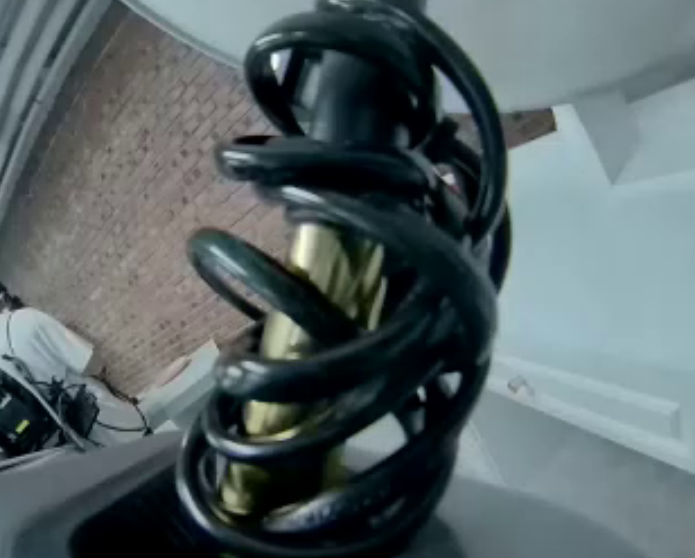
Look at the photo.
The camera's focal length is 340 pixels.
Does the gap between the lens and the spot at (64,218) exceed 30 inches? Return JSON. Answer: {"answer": true}
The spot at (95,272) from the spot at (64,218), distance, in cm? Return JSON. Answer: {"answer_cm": 44.1}
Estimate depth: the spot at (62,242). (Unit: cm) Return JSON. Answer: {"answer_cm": 181.8}
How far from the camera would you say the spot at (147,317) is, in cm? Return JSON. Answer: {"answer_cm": 191.2}
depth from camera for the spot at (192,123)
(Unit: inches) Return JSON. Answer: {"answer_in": 55.0}
